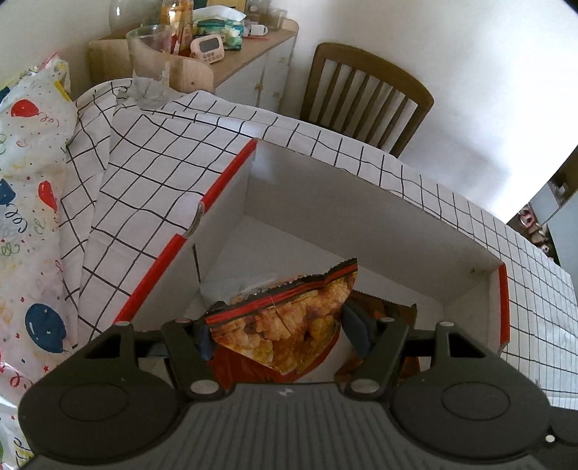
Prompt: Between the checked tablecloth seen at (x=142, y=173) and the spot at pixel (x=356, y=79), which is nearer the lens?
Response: The checked tablecloth seen at (x=142, y=173).

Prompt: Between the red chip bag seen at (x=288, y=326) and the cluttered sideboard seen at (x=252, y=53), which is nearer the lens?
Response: The red chip bag.

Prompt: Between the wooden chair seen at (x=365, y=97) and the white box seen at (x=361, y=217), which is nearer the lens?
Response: The white box.

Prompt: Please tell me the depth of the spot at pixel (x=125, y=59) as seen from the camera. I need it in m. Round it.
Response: 0.37 m.

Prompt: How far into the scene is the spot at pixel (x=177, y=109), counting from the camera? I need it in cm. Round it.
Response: 39 cm.

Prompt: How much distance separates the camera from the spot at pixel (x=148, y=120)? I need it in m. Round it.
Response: 0.35 m.

